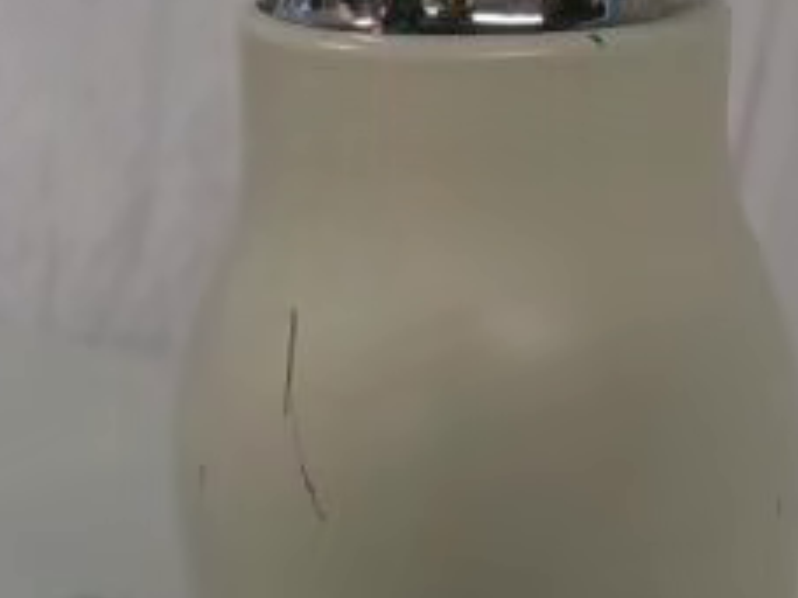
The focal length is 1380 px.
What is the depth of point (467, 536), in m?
0.121
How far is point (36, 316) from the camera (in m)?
0.690
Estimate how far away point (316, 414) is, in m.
0.122
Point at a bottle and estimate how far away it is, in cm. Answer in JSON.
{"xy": [488, 431], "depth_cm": 11.8}
